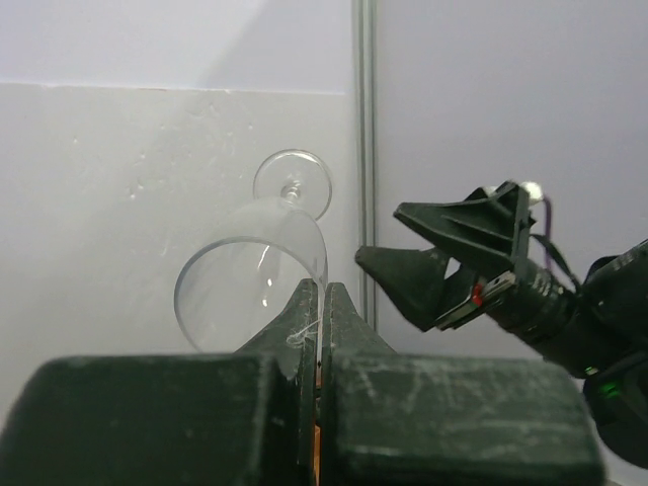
viewer distance to point 41,280: 41.0 cm.
point 139,180 distance to camera: 47.1 cm.
deeper object, point 300,103 vs point 407,369: Point 300,103.
point 402,111 depth from viewpoint: 71.8 cm.
point 176,47 camera range: 48.0 cm.
point 78,362 depth estimate: 3.4 cm.
point-to-point distance point 407,369–point 176,47: 54.6 cm.
